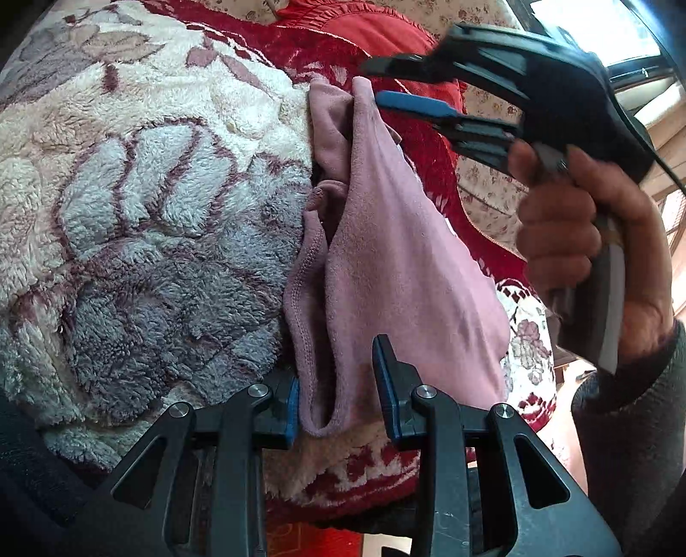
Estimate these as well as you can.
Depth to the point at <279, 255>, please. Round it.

11 centimetres

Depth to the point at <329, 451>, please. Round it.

12 centimetres

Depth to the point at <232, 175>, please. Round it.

11 centimetres

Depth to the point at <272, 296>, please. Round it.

10 centimetres

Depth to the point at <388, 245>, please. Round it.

13 centimetres

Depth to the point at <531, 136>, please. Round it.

12 centimetres

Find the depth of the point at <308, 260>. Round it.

11 centimetres

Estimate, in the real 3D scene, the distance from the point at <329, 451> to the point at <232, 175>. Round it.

15 centimetres

